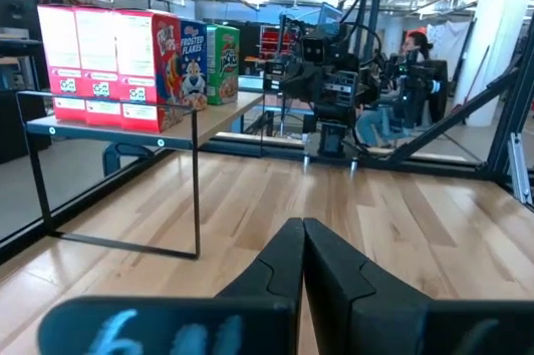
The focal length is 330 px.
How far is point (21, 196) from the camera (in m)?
2.304
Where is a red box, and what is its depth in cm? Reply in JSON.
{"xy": [148, 29], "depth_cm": 31.9}
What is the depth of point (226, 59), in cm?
53.5
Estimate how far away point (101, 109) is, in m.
0.355
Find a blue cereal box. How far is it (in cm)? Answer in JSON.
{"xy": [192, 28], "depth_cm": 43.2}
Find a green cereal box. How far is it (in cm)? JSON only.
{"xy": [221, 34], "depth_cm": 50.8}
